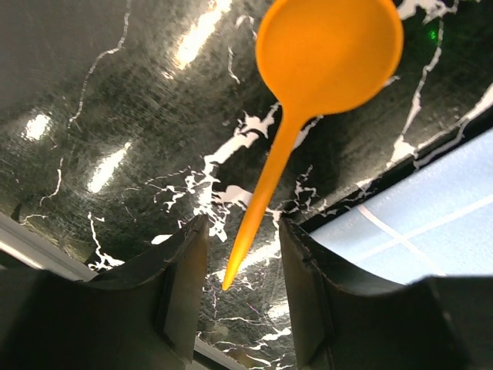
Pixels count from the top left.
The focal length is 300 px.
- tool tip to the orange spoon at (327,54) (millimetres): 87
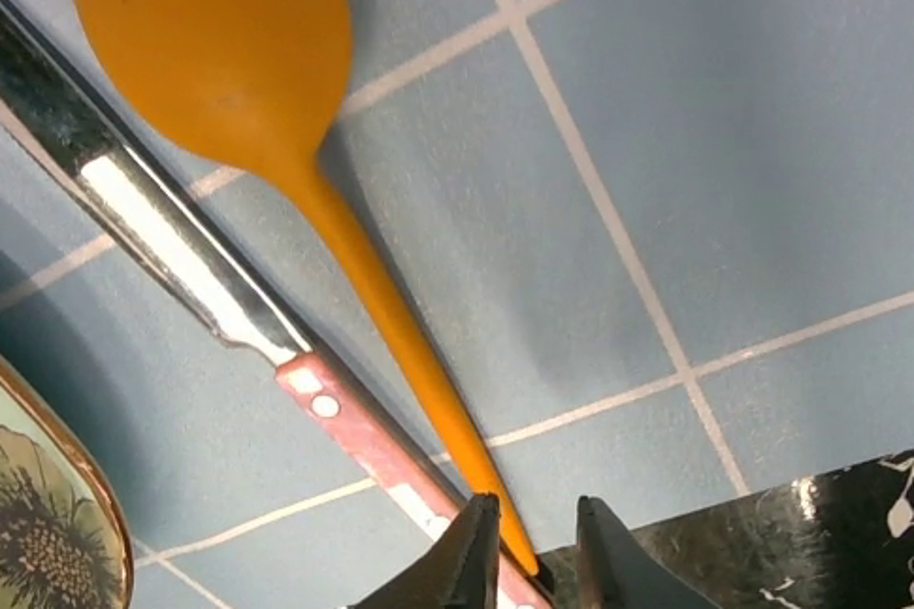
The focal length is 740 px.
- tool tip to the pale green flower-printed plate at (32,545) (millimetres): 149
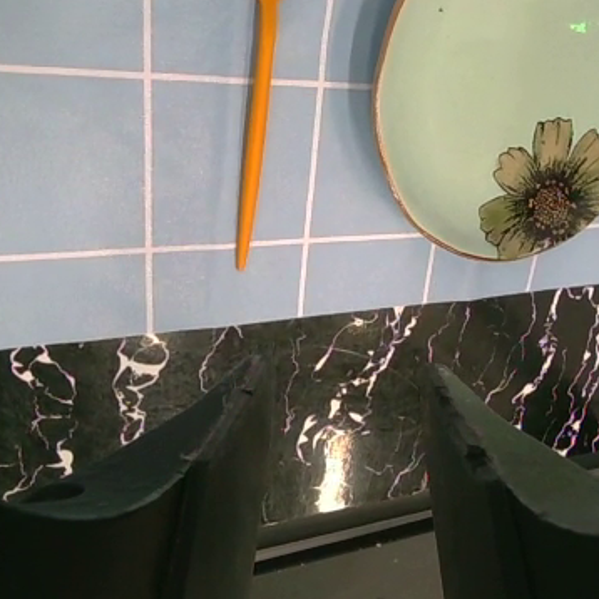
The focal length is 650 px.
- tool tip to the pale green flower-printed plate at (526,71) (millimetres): 270
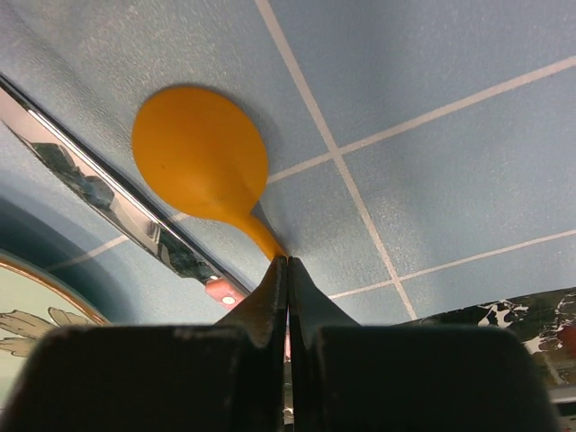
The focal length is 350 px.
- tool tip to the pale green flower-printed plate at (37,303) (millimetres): 120
